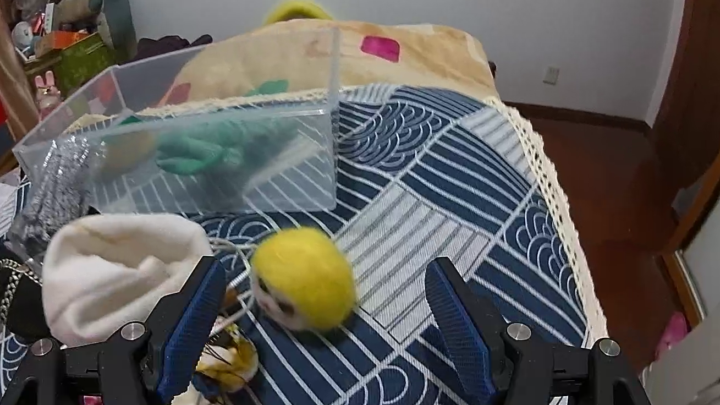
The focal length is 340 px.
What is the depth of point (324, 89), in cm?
33.1
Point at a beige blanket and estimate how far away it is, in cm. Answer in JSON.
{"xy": [387, 55], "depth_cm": 68.5}
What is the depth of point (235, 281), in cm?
17.3
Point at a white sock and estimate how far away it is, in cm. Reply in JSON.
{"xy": [117, 271], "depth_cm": 11.0}
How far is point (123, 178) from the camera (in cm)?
19.9
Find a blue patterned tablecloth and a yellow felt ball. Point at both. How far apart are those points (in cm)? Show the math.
Blue patterned tablecloth: at (443, 209), depth ≈ 18.6 cm
Yellow felt ball: at (302, 279), depth ≈ 12.8 cm
Gap across the image ≈ 7.9 cm
Depth gap = 18.6 - 12.8 = 5.8 cm
Total distance = sqrt(gap across the image^2 + depth gap^2) = sqrt(7.9^2 + 5.8^2) = 9.8 cm
